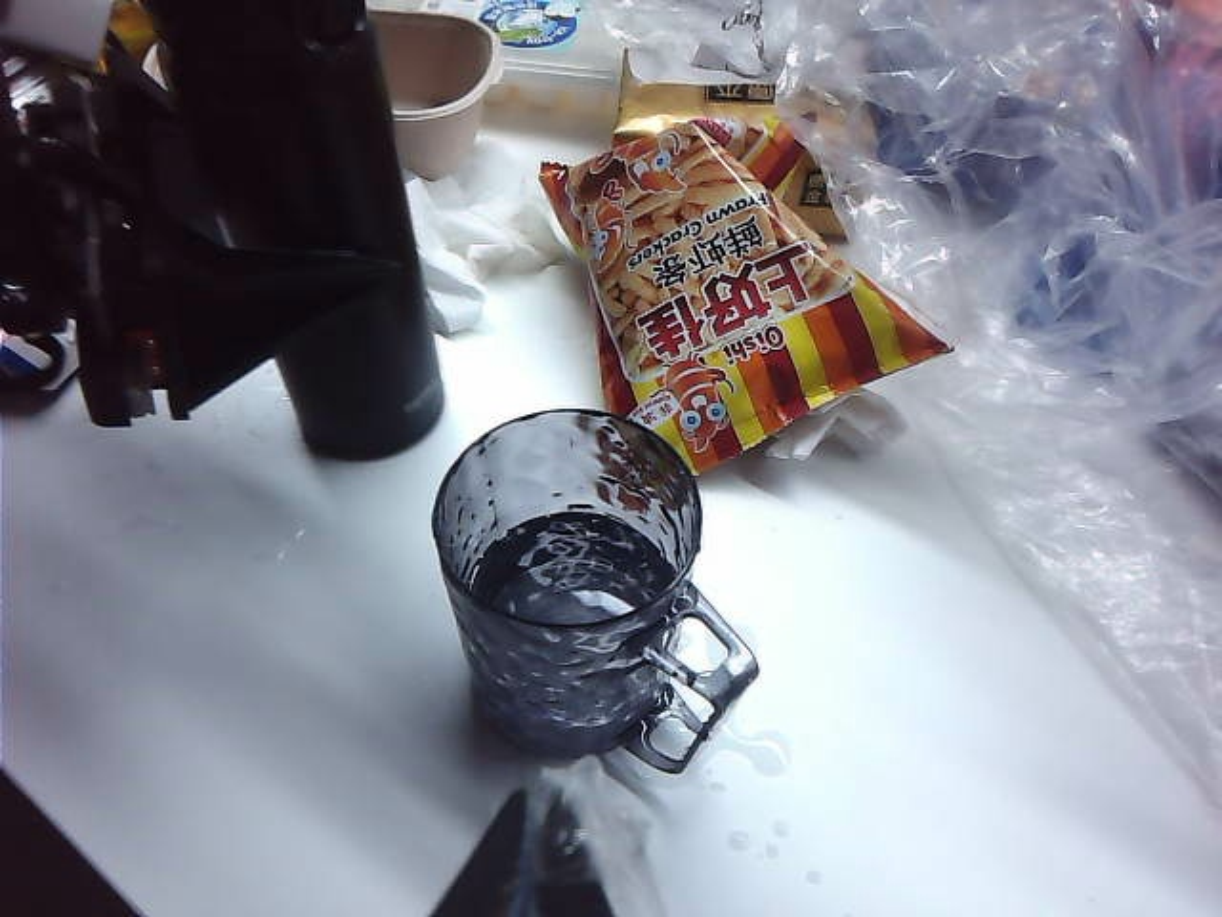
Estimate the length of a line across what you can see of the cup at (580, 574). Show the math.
Real span ≈ 12.3 cm
Edges: (527, 417), (642, 759)
Span in the image = √((642 − 527)² + (759 − 417)²) = 361 px
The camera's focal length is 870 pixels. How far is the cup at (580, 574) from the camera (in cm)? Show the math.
Depth = focal length × real span / span in the image = 870 × 12.3 / 361 = 29.6 cm
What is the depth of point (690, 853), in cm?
28.0
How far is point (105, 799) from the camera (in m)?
0.29
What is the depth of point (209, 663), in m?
0.32
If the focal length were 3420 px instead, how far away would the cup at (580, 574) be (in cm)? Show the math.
Depth = focal length × real span / span in the image = 3420 × 12.3 / 361 = 116.5 cm
